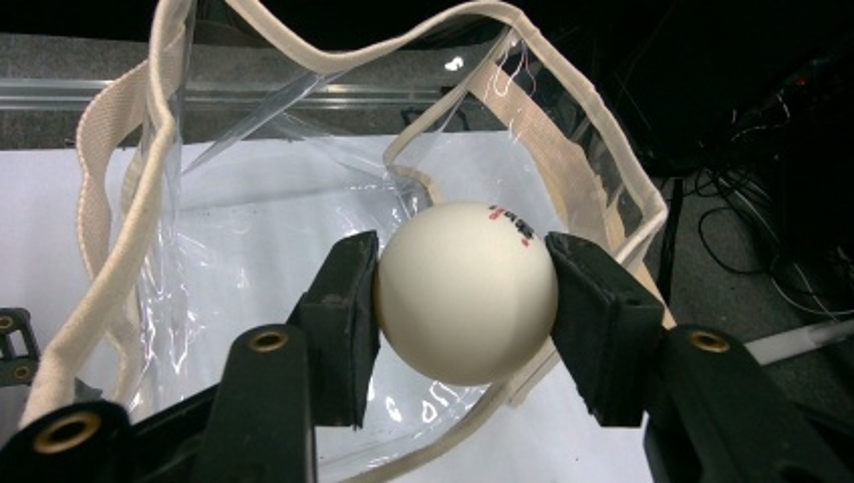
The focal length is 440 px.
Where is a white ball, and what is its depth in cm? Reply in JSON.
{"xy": [464, 292], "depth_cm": 8.3}
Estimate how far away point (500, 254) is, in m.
0.086
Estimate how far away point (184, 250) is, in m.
0.321
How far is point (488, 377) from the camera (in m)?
0.088
